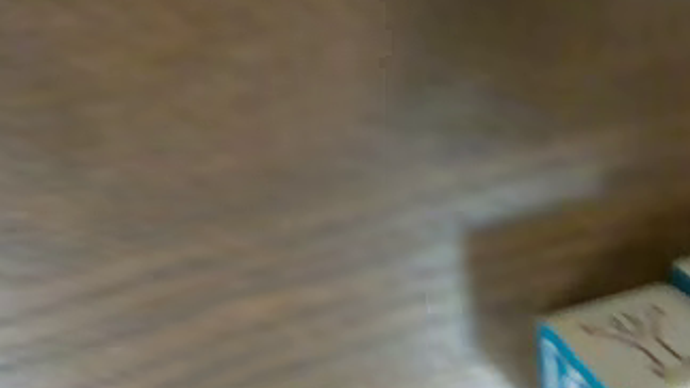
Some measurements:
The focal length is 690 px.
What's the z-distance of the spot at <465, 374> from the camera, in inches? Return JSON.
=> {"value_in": 6.1}
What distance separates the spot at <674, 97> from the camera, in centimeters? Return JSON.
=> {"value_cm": 14.0}
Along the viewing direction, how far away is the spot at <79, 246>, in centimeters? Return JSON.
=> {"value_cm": 12.3}
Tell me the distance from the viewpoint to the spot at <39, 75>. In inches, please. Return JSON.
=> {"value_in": 4.3}
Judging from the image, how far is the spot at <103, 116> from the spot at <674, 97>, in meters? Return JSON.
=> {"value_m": 0.108}
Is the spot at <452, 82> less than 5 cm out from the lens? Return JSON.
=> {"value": false}
